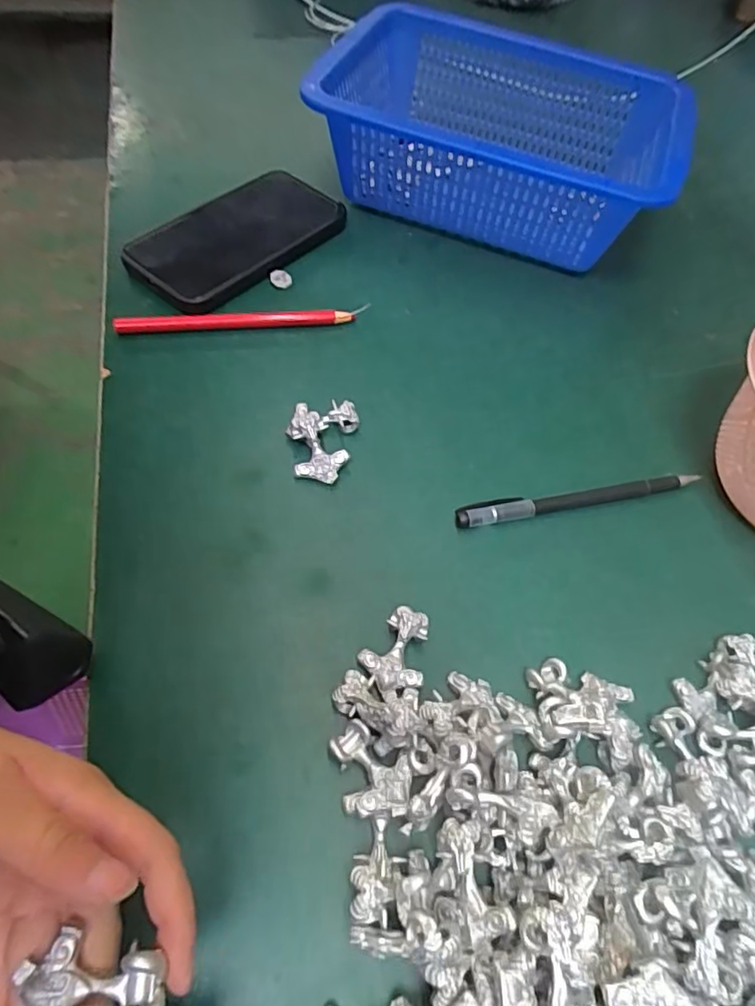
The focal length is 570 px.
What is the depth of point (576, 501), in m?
0.325
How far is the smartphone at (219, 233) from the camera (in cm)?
41.3
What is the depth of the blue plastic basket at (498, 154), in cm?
44.4
